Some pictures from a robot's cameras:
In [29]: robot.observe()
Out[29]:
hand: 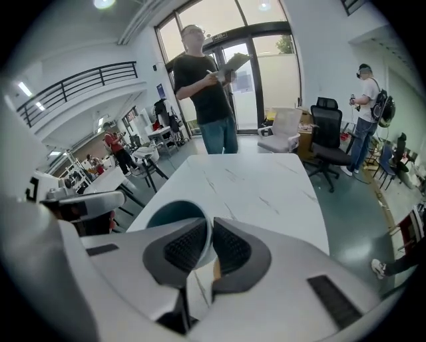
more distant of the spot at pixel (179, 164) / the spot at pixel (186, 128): The spot at pixel (186, 128).
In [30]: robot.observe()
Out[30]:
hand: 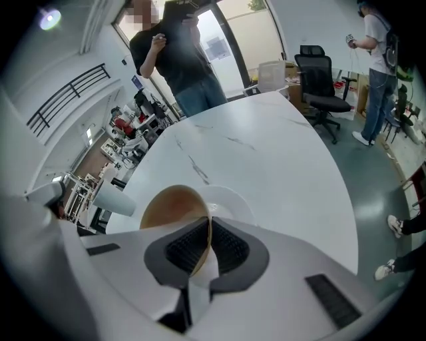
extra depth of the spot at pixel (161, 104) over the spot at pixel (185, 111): 71 inches.
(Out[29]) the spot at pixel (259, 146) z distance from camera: 82 inches.
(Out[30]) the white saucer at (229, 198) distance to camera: 7 inches.
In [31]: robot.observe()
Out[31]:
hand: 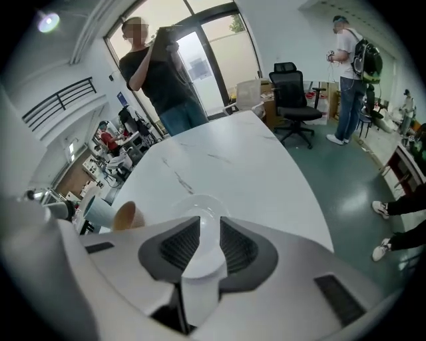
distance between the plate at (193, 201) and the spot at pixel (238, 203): 4 inches.
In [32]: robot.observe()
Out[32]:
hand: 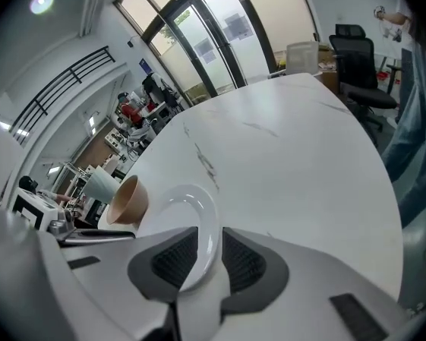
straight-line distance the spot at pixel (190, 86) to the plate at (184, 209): 146 inches.
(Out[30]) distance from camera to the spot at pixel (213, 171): 9 inches.
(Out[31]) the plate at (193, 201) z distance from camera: 8 inches.
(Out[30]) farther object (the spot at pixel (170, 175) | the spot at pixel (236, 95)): The spot at pixel (236, 95).
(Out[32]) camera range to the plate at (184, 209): 7 inches.
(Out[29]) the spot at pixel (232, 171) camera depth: 19 inches.
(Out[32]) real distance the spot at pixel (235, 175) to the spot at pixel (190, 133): 9 inches.
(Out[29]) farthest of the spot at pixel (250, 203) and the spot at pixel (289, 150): The spot at pixel (289, 150).
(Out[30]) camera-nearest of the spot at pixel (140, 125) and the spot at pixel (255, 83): The spot at pixel (255, 83).
